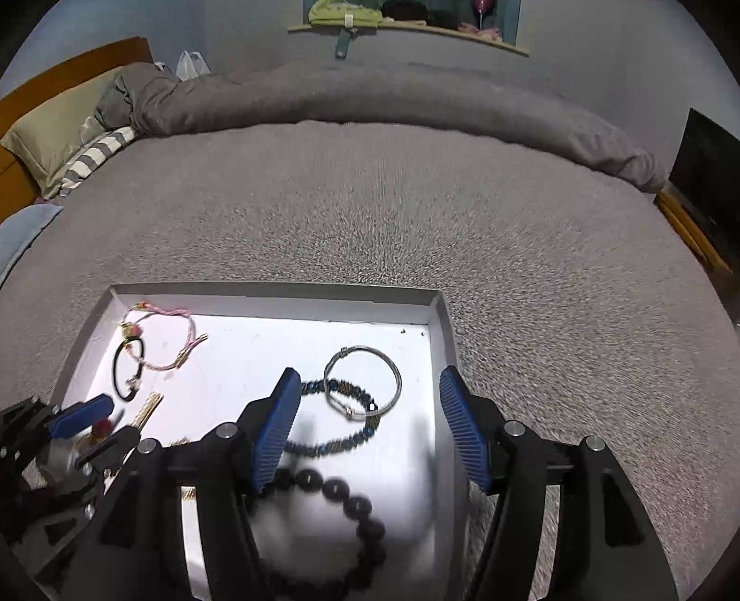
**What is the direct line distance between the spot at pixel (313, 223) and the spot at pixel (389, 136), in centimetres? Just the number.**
28.8

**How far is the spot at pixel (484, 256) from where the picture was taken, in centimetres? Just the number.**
25.5

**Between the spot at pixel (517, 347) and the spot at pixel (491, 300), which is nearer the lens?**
spot at pixel (517, 347)

